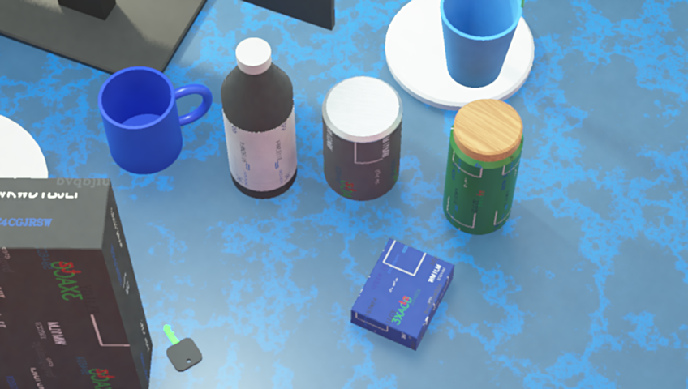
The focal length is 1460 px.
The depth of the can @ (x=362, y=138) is 1.3 meters.
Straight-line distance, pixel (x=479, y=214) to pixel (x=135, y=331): 0.3 meters.
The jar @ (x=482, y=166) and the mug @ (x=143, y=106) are 0.4 meters apart.
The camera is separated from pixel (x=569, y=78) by 1.5 meters.
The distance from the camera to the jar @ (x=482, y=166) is 1.3 meters.
